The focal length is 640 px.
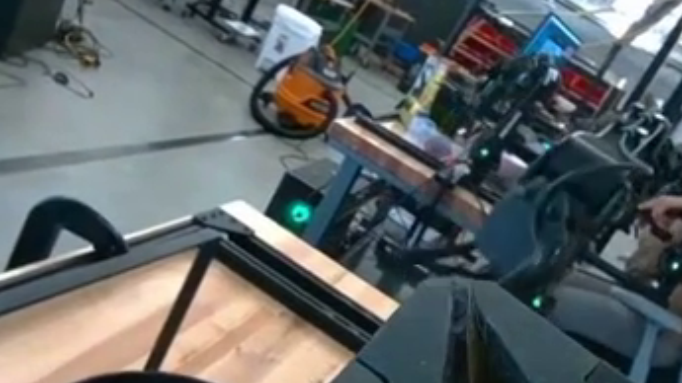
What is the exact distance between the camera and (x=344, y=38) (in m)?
4.862

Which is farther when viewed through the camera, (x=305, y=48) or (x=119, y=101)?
(x=305, y=48)

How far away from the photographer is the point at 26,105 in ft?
9.658

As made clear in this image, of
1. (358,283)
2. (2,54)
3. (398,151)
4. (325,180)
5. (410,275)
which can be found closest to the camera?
(358,283)

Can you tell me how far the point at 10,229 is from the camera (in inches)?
84.27

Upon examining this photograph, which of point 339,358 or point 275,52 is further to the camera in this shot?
point 275,52

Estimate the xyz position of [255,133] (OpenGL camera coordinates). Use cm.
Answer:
(-52.5, 36.8, -413.5)

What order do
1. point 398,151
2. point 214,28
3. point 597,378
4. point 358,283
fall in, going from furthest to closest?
point 214,28 > point 398,151 > point 358,283 > point 597,378

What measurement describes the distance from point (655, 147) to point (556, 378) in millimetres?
654

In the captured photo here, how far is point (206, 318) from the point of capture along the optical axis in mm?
657

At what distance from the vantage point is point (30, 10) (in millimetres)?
3232

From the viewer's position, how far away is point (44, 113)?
9.736 ft

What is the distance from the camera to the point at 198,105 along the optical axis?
4003 millimetres

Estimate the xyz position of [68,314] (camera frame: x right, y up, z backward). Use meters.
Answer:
(-0.232, -0.106, -0.572)

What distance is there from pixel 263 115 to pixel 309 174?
1.953 metres

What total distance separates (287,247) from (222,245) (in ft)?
0.400

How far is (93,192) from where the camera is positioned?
2.573m

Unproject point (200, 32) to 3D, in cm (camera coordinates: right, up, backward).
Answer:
(-114.0, 131.1, -543.2)

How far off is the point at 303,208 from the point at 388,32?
9.868 ft

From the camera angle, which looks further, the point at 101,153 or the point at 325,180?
the point at 101,153

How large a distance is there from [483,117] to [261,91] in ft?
8.110

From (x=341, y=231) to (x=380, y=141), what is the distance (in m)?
0.422

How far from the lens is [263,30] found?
18.031ft
